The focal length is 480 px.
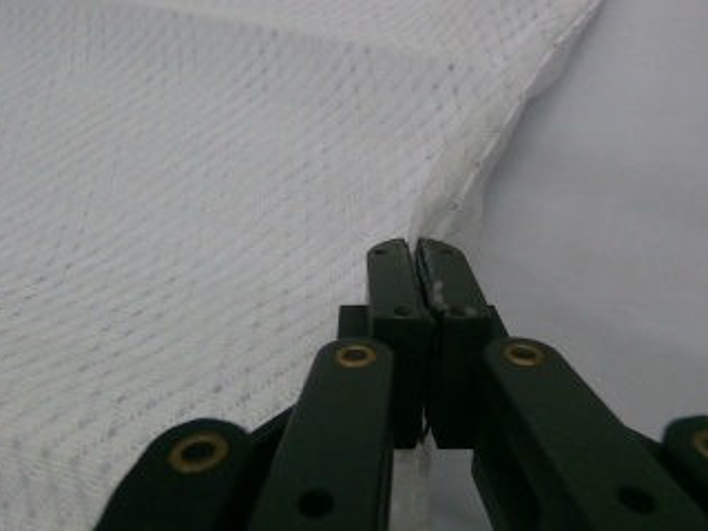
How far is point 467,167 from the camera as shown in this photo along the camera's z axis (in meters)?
0.13

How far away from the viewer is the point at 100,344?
0.14 metres

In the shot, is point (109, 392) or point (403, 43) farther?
point (403, 43)

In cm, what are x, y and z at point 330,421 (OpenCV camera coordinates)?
(-0.3, 2.0, 6.1)

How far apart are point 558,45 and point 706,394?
0.12 m

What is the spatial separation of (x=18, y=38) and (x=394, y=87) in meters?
0.16

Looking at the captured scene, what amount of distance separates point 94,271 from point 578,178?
152 mm

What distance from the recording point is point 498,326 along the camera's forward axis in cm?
8.2

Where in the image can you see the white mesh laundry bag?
[136, 175]

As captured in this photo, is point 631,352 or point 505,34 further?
point 505,34

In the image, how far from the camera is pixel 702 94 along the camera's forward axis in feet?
0.47

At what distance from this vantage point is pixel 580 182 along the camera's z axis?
135 millimetres

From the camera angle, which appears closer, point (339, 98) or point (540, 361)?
point (540, 361)

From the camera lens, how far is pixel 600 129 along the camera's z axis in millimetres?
142

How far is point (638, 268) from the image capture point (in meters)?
0.12

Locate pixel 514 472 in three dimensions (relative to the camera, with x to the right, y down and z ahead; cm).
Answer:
(2.3, 2.9, 6.7)

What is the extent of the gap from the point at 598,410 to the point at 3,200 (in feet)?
0.64

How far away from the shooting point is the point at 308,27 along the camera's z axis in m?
0.18
